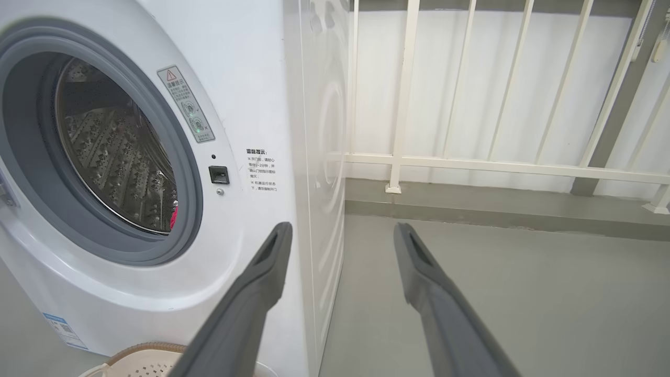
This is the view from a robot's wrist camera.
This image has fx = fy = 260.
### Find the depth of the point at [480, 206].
41.6 inches

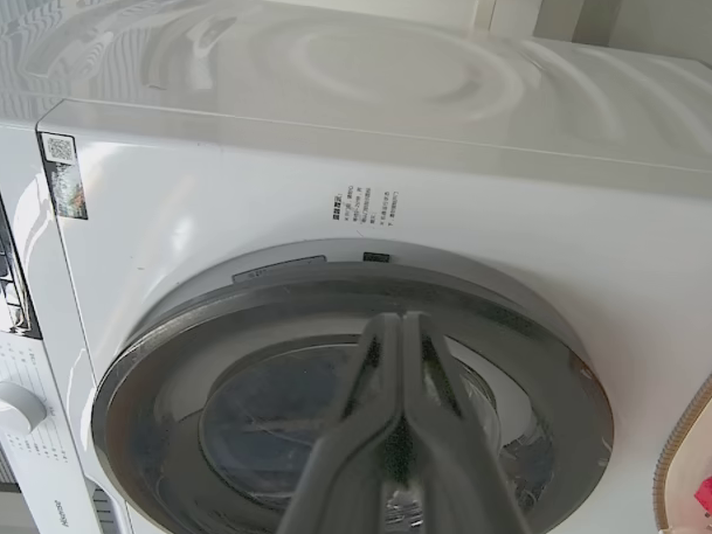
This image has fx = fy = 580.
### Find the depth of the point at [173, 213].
16.8 inches

